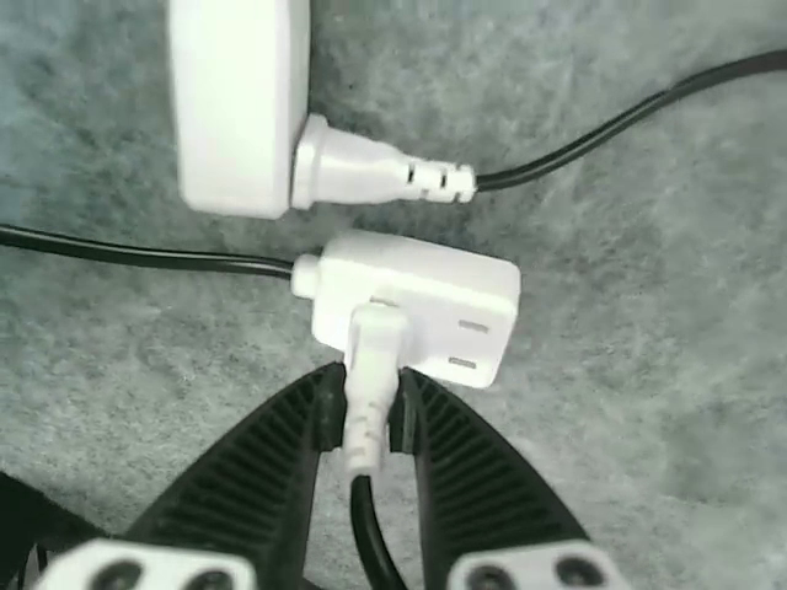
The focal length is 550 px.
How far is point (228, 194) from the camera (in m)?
0.11
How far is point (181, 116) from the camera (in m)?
0.10
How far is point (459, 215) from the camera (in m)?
0.14
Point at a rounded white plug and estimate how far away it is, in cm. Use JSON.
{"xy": [371, 338], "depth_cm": 12.8}
